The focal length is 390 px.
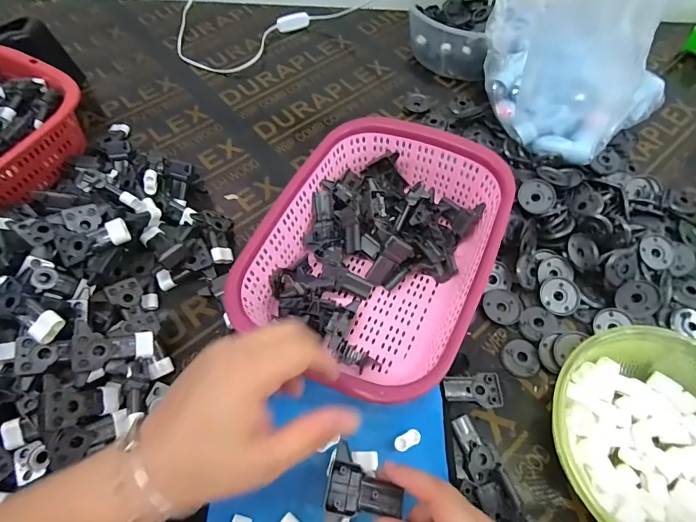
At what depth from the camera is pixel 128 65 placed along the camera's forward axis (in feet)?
2.242

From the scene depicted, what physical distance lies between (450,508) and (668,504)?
22.4 centimetres

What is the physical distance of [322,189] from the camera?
466 millimetres

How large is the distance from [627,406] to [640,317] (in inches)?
4.27

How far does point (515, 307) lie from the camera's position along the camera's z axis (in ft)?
1.459

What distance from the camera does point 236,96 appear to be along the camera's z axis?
0.631 meters

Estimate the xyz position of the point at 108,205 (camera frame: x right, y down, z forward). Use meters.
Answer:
(-0.266, -0.062, 0.435)

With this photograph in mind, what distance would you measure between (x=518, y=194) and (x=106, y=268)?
472 millimetres

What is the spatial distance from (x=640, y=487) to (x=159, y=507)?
1.273ft

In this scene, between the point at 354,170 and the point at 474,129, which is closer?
the point at 354,170

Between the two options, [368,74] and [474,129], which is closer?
[474,129]

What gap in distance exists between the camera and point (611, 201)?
470 millimetres

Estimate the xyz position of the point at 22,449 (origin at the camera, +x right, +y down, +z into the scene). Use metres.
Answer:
(-0.294, 0.170, 0.354)

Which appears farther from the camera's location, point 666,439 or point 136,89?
point 136,89

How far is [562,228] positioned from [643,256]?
92mm

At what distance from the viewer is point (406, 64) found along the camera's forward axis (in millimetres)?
680

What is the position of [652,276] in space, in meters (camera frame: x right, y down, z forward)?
(0.335, 0.017, 0.432)

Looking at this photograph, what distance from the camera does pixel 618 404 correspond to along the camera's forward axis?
0.376 metres

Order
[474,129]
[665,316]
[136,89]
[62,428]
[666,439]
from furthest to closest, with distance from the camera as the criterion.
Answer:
1. [136,89]
2. [474,129]
3. [665,316]
4. [666,439]
5. [62,428]

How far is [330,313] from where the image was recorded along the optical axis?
425 mm

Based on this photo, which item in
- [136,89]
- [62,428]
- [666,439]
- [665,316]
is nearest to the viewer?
[62,428]

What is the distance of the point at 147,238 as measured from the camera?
1.524 ft

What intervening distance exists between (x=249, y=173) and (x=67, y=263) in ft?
0.812
